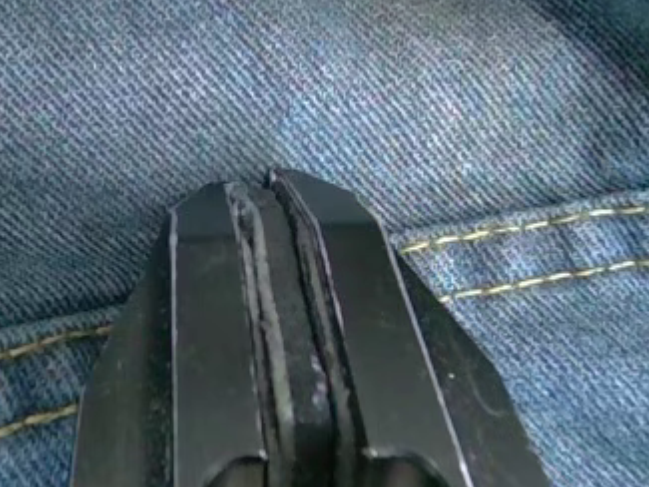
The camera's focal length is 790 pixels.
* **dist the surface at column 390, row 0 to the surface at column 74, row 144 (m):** 0.04
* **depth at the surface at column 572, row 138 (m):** 0.11
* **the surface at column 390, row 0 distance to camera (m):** 0.10
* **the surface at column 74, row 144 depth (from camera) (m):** 0.09
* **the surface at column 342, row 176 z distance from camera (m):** 0.10
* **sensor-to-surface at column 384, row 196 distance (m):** 0.10
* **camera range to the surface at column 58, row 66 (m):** 0.09
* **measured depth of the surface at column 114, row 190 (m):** 0.09
